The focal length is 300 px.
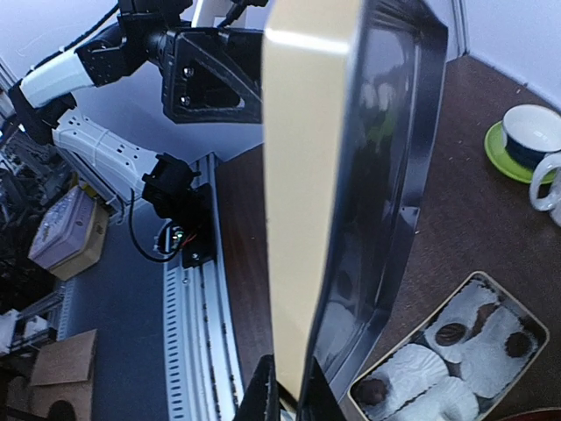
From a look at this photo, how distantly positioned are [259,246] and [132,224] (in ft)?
1.267

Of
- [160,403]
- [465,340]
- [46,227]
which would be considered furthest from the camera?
[46,227]

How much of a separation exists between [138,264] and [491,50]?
94.8 cm

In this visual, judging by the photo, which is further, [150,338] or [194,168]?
[194,168]

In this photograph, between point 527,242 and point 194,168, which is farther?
point 194,168

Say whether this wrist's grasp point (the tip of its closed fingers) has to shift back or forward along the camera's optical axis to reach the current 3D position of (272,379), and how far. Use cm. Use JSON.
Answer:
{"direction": "back", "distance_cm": 1.7}

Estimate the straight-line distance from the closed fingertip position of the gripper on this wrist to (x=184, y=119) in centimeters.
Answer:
17.4

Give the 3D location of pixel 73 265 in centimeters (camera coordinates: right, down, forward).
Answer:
(-53.7, 14.4, 61.5)

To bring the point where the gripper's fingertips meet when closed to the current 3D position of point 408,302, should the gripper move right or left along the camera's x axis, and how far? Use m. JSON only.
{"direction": "right", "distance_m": 0.147}

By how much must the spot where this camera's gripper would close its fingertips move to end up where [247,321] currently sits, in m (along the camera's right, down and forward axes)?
(-0.054, 0.104, 0.306)

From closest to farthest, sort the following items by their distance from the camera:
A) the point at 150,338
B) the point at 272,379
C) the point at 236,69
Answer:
1. the point at 272,379
2. the point at 236,69
3. the point at 150,338

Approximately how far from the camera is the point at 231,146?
2.315ft

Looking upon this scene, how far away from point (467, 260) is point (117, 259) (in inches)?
26.91

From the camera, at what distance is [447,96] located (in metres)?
0.523

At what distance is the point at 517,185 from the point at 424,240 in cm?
17.8

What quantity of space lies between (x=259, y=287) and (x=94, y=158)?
34.1 cm

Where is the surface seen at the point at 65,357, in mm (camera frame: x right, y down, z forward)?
(-471, 319, 461)

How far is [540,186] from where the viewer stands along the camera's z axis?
0.328 m

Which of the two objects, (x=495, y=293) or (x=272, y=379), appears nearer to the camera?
(x=272, y=379)

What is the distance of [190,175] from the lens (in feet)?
1.608

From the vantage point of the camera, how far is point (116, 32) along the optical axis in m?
0.236

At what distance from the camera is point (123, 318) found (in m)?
0.484

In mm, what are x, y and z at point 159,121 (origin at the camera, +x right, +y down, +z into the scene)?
(-289, -200, 624)

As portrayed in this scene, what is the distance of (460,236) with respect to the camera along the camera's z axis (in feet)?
1.143

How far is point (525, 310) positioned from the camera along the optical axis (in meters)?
0.244

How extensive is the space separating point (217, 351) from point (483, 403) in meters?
0.344

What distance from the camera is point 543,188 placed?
0.324 m
